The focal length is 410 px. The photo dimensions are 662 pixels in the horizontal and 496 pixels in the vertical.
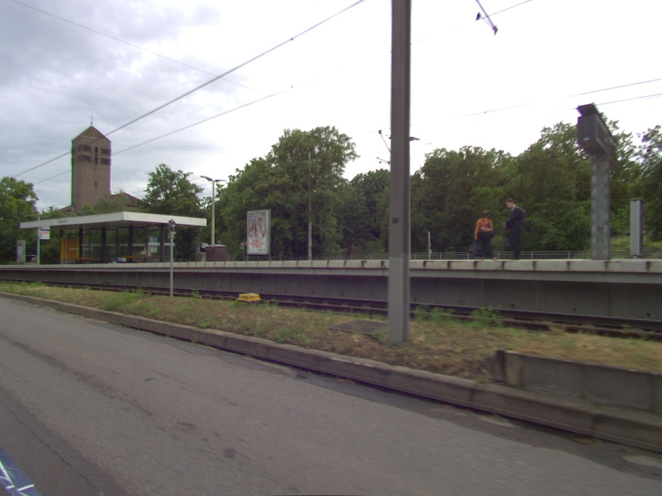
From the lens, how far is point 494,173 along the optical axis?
172 feet

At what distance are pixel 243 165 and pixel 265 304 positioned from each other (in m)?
44.3

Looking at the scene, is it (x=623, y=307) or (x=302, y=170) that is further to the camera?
(x=302, y=170)

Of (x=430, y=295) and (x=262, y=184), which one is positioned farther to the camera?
(x=262, y=184)

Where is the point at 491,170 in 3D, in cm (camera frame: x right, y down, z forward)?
(2024, -948, 5261)

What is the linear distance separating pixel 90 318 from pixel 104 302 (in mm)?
757

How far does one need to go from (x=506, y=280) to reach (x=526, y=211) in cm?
330

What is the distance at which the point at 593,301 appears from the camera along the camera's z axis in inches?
330

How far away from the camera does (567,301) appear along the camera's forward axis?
8688mm

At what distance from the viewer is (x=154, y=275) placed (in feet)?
62.7

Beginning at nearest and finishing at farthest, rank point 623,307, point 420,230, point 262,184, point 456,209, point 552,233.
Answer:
point 623,307
point 262,184
point 552,233
point 456,209
point 420,230

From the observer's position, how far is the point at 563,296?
8704 mm

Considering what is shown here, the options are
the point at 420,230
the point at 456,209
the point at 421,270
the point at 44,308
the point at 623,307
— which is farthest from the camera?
the point at 420,230

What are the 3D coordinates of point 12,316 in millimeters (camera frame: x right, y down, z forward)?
(-8003, 1685, 10162)

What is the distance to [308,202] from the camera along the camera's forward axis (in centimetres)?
4062

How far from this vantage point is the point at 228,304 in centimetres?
904

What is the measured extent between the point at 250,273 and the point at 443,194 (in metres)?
45.8

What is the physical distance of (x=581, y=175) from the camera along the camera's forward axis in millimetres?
58612

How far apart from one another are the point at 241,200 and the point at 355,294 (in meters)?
35.3

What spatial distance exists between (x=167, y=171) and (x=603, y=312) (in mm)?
66191

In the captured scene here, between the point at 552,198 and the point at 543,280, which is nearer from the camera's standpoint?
the point at 543,280

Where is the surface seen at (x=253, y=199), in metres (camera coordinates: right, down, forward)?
(-7.58, -4.65, 39.93)

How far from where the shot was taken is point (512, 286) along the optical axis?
9331mm
